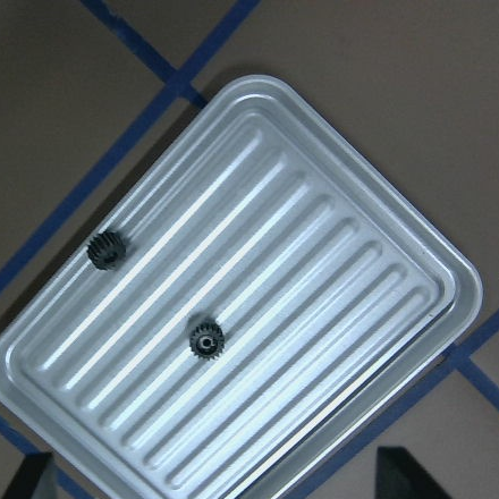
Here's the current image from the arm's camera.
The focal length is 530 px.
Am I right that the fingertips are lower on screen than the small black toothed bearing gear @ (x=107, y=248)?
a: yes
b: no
a: yes
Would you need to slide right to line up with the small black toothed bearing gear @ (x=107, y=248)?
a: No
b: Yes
a: No
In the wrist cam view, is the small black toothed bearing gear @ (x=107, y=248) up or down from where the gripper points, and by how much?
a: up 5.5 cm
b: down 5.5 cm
a: up 5.5 cm
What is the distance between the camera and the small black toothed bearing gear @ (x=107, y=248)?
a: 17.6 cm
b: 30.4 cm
b: 30.4 cm
